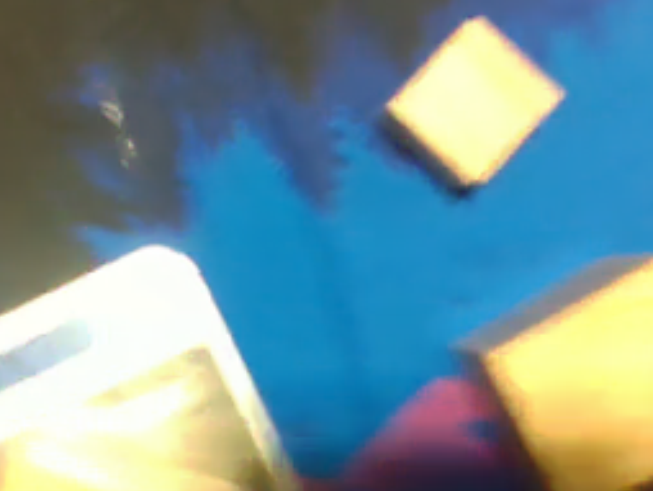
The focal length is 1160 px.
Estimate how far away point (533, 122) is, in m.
0.297
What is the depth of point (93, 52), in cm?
32.6
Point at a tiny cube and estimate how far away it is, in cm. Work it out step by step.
Location: (474, 98)
Edge pixels: (422, 67), (514, 152)
Size in pixels = sqrt((514 - 422)^2 + (152 - 67)^2) = 125 px
Actual size ≈ 3.2 cm
Distance = focal length * actual size / size in pixels = 1160 * 3.2 / 125 = 29.7 cm
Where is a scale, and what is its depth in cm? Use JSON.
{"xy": [21, 366], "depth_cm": 32.6}
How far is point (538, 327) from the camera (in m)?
0.285
